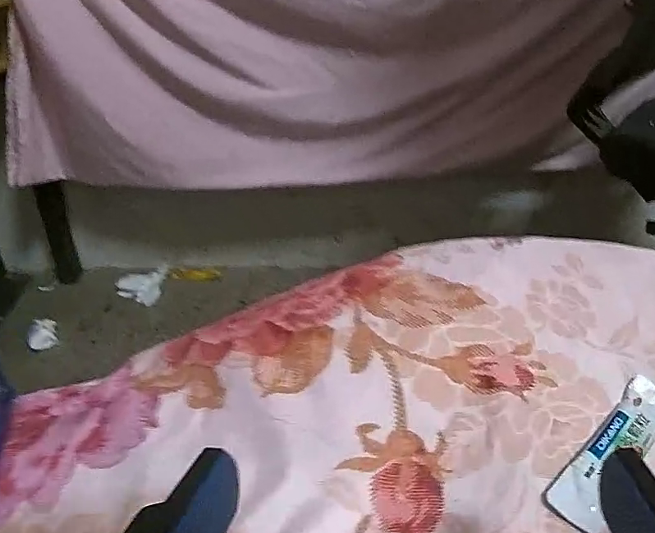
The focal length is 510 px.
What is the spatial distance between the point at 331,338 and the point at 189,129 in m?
0.815

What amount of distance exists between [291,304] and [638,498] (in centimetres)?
17.7

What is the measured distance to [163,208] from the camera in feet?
3.637

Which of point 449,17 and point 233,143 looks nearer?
point 449,17

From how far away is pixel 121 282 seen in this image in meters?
1.166

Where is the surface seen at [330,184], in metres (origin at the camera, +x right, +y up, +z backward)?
(0.003, 0.160, -0.981)

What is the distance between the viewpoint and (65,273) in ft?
3.872

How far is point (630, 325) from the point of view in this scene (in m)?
0.200

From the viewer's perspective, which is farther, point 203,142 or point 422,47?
point 203,142

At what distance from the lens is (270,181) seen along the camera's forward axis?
970 mm

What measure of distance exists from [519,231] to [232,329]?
3.183ft

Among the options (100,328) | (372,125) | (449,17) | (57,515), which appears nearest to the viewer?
(57,515)

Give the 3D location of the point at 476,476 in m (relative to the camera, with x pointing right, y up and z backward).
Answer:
(0.049, -0.070, -0.153)

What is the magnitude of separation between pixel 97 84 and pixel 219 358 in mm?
858

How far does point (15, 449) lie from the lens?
173 mm

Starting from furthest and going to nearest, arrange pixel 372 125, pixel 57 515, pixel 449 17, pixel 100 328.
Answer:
1. pixel 100 328
2. pixel 372 125
3. pixel 449 17
4. pixel 57 515

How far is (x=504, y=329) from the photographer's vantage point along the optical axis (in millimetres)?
200

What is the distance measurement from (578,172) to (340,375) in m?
0.967

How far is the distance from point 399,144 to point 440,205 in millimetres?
193

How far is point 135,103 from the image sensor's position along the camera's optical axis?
884 mm

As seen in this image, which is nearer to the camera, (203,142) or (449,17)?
(449,17)

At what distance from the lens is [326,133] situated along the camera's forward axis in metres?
0.924

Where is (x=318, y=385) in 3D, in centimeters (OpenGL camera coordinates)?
(-0.4, -4.4, -18.6)
